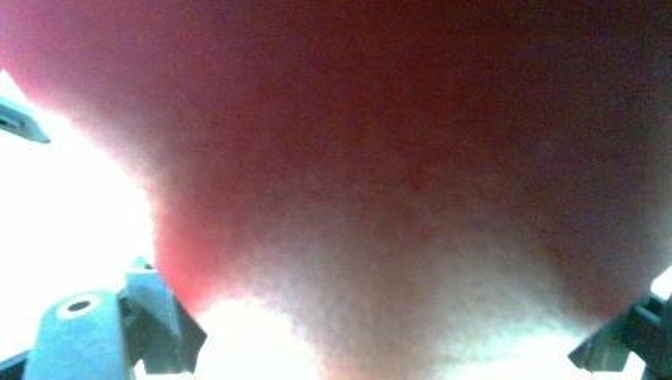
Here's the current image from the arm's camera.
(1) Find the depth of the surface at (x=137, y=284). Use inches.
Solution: 2.7 inches
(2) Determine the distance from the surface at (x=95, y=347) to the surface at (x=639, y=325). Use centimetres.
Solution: 10.1 centimetres
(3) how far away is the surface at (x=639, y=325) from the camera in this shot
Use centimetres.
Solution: 7.0 centimetres
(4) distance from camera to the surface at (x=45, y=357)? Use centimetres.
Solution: 5.3 centimetres
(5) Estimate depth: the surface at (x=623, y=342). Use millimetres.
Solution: 73 millimetres
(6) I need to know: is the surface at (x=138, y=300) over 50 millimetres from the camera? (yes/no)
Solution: Yes
